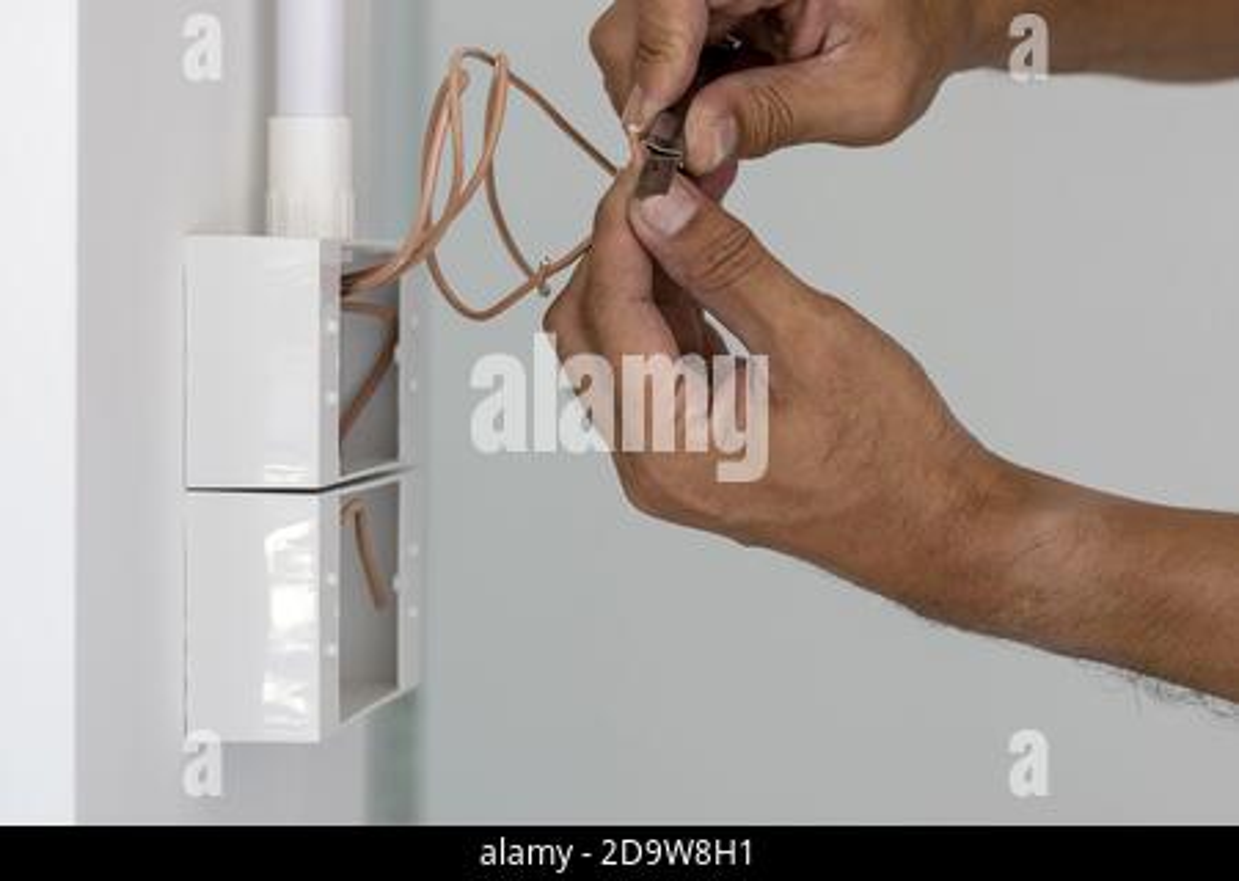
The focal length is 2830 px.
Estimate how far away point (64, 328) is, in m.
0.719
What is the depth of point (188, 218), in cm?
80.3
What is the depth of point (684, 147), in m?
0.721
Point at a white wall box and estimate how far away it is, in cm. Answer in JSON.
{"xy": [301, 609], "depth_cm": 82.0}
